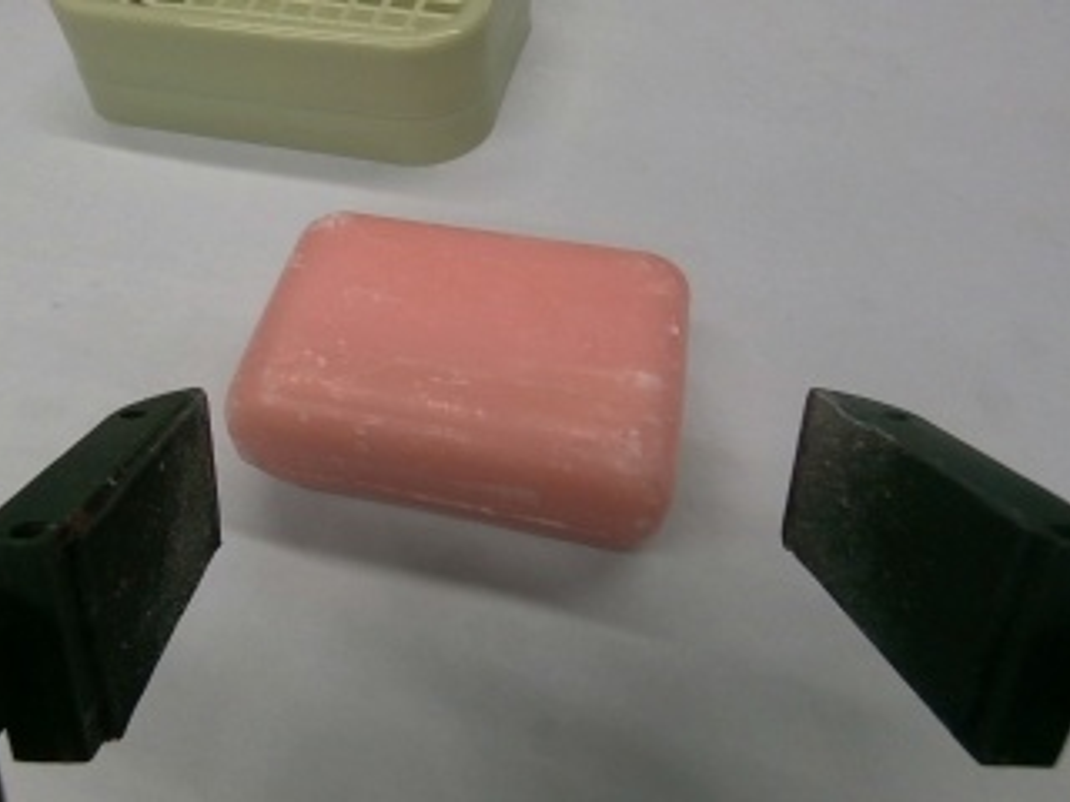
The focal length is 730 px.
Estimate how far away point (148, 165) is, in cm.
19.8
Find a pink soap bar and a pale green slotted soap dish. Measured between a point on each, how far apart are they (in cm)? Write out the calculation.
Pink soap bar: pixel (459, 379), depth ≈ 11.9 cm
Pale green slotted soap dish: pixel (366, 78), depth ≈ 17.5 cm
Difference across the image ≈ 7.8 cm
Depth difference = 17.5 - 11.9 = 5.6 cm
Total distance = sqrt(difference across the image^2 + depth difference^2) = sqrt(7.8^2 + 5.6^2) = 9.6 cm
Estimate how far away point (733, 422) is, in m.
0.15
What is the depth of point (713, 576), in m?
0.13
